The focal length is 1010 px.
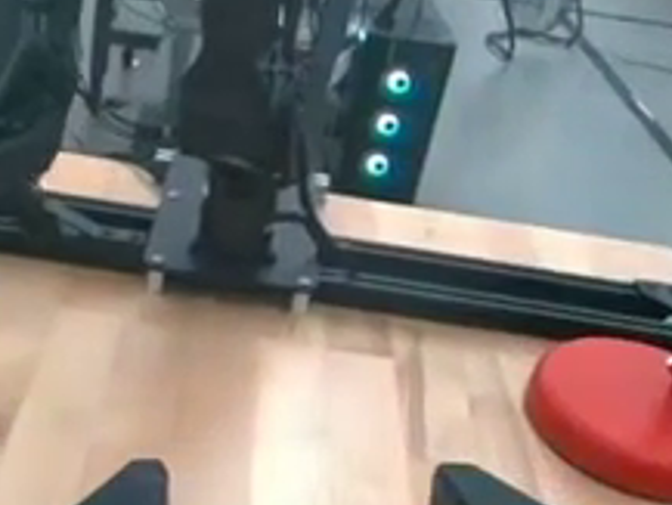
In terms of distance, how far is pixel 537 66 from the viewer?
4437 mm

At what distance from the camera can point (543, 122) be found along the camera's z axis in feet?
12.696

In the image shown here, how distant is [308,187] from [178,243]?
10.7 cm

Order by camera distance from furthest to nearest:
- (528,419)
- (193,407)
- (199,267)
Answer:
(199,267), (528,419), (193,407)

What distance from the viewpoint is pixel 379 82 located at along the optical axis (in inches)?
111.61

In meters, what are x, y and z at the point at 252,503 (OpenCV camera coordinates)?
(-0.047, 0.140, 0.553)

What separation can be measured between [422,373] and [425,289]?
3.74 inches

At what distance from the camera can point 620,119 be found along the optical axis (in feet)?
13.324

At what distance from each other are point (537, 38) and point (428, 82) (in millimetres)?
2070

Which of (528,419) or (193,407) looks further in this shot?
(528,419)

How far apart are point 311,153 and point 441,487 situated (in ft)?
2.190

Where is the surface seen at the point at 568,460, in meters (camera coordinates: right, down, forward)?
(0.144, 0.132, 0.647)

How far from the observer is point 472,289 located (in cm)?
79.7

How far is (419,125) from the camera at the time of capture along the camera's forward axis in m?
2.896

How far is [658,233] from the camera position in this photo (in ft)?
10.376

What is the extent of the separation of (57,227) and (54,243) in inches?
0.47

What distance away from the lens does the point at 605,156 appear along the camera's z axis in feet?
12.023

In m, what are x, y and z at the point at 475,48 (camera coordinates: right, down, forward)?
(0.571, -0.857, 4.511)

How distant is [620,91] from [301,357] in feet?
12.762

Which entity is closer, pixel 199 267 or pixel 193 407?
pixel 193 407

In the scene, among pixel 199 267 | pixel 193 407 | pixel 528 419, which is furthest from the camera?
pixel 199 267

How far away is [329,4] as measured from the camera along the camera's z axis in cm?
217.2
